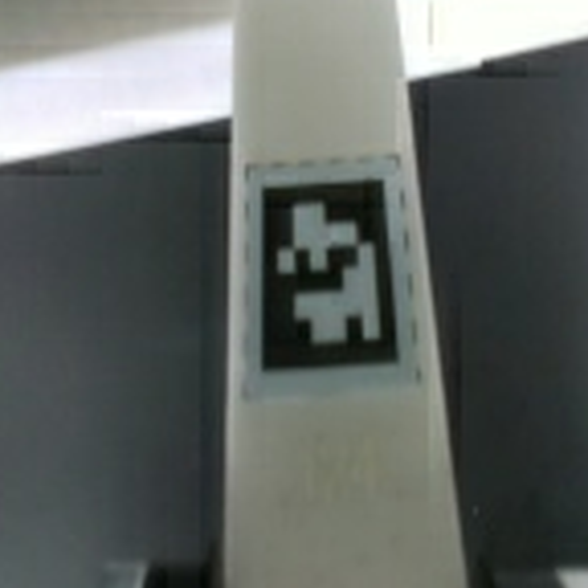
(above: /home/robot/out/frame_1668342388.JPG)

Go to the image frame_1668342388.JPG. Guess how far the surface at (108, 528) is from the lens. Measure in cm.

37.4

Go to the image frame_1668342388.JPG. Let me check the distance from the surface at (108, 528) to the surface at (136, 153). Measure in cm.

16.8

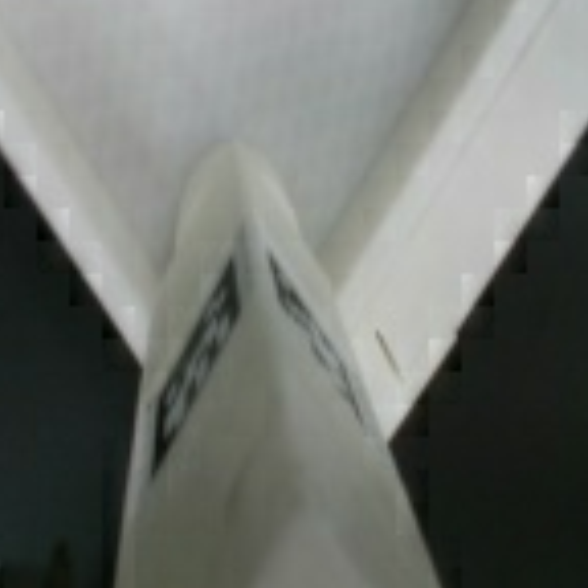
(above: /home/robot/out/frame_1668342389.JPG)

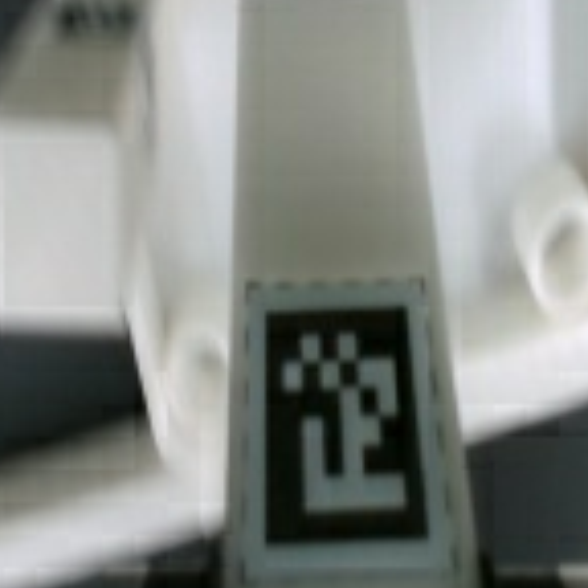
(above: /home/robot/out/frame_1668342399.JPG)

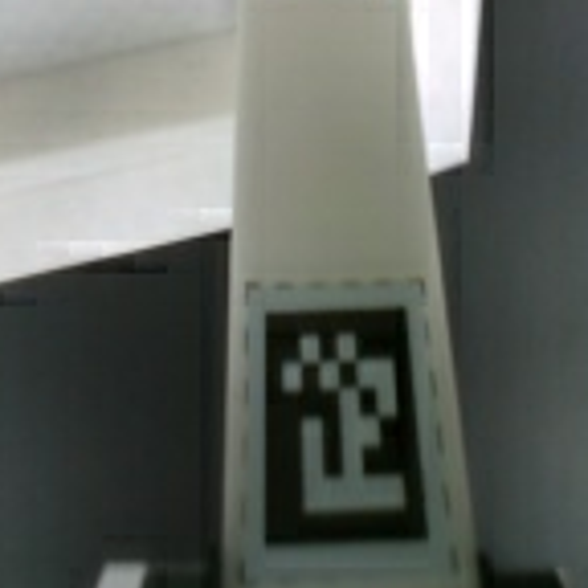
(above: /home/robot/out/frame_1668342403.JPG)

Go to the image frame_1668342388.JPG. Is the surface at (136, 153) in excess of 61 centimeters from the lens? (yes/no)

no

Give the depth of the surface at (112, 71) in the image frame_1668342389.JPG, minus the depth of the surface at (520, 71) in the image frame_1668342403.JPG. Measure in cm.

-6.6

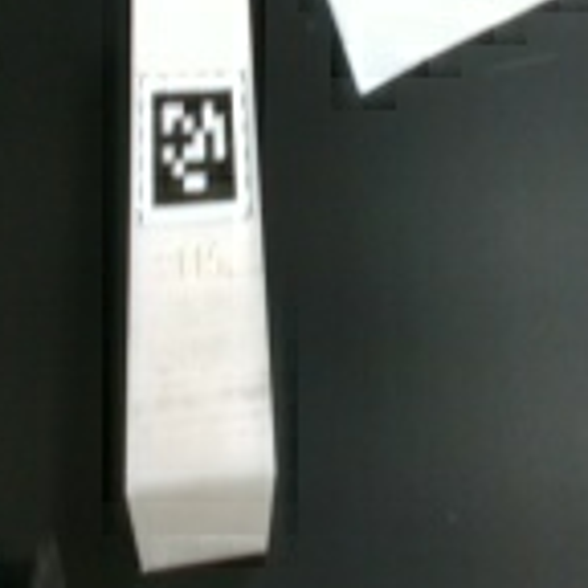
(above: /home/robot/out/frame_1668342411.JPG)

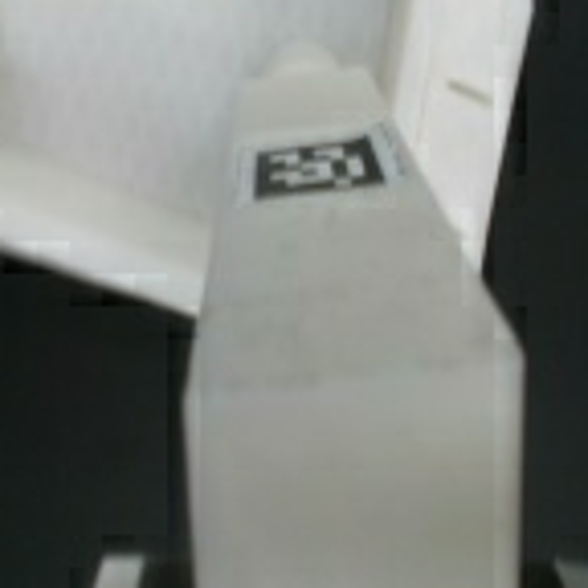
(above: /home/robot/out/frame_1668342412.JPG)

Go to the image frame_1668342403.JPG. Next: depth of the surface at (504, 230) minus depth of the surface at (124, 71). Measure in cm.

6.1

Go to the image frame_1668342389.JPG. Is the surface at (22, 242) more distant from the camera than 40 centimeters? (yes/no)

no

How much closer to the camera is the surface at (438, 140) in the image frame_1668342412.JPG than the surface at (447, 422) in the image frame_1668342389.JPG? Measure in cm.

5.0

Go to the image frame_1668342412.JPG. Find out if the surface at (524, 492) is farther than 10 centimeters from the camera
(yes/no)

yes

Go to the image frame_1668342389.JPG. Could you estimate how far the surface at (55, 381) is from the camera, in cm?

18.7

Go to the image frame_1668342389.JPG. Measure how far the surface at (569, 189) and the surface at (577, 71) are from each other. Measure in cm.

4.1

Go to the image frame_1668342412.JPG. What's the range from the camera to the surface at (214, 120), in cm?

18.1

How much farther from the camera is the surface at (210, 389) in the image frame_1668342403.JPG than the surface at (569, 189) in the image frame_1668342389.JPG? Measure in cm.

9.8

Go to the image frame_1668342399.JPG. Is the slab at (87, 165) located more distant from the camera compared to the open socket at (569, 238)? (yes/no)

no

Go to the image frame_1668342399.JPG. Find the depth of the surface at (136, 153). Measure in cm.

17.3

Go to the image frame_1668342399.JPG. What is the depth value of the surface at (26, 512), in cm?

31.3

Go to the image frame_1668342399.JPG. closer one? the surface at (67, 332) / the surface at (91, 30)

surface at (91, 30)

